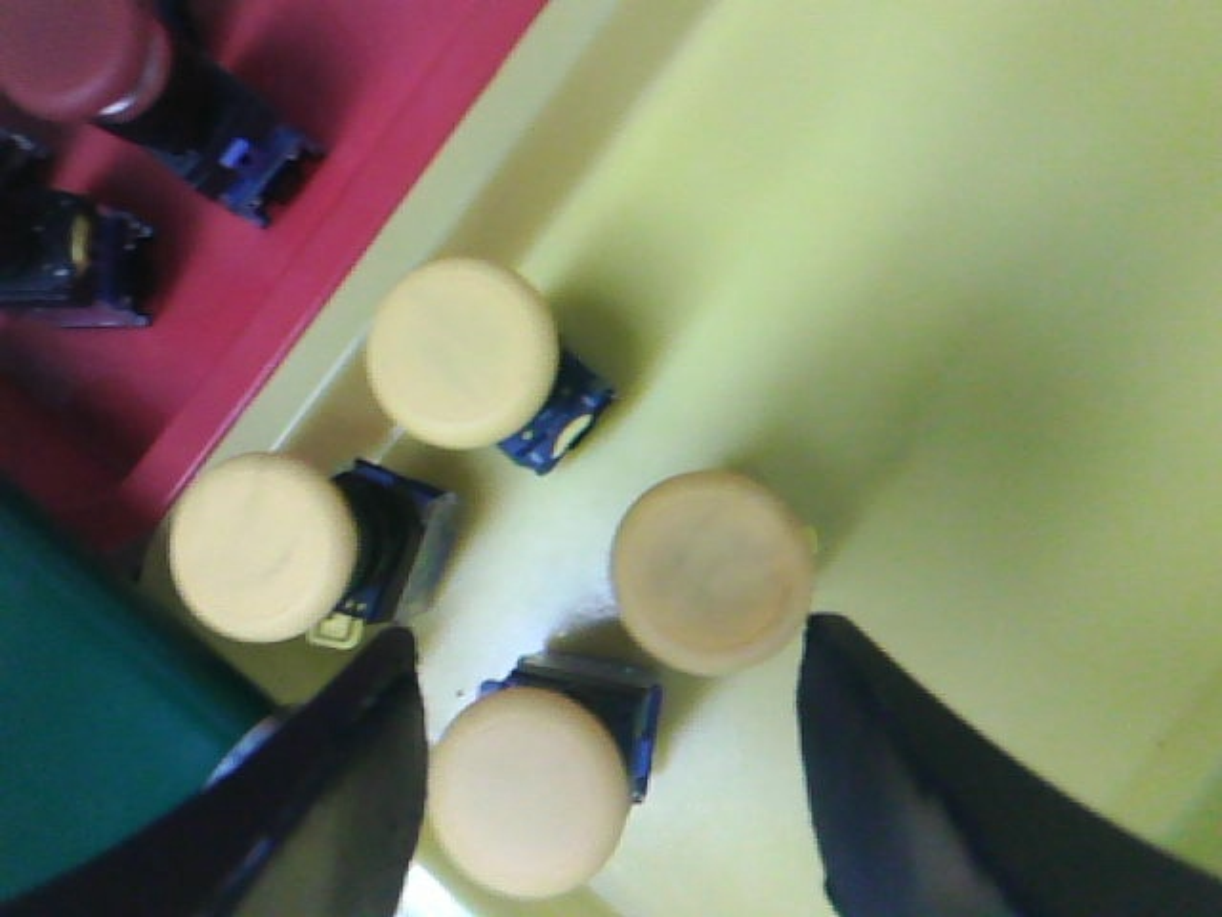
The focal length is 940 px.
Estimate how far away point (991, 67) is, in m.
0.242
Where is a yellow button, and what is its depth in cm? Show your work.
Pixel: (464, 348)
Opposite edges: (395, 420), (530, 285)
Size in pixels = sqrt((530 - 395)^2 + (420 - 285)^2) = 191 px
Actual size: about 3.7 cm
Depth = focal length * actual size / size in pixels = 940 * 3.7 / 191 = 18.2 cm
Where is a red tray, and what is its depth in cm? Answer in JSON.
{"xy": [111, 415], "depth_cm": 27.2}
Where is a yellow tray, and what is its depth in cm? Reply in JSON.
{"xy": [884, 262], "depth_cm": 24.2}
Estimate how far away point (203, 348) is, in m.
0.270
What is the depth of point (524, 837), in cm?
17.5
